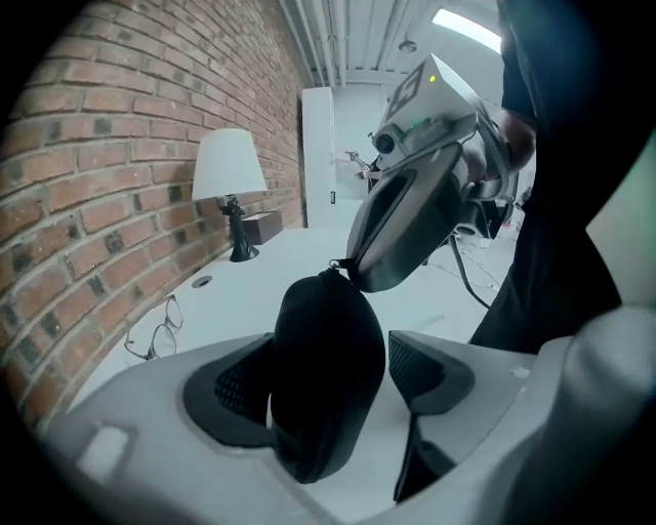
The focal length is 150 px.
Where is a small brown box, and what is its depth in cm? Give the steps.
Location: (264, 225)
Edges: (259, 213), (269, 238)
Size in the image = √((269 - 259)² + (238 - 213)²) = 27 px
Physical size ≈ 10.4 cm
Distance from the camera = focal length · physical size / size in the image = 150 · 10.4 / 27 = 57.8 cm
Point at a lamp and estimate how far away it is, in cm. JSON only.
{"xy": [229, 170], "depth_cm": 30.2}
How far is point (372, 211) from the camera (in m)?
0.109
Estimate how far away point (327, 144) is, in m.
1.250
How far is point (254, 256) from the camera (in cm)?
45.8
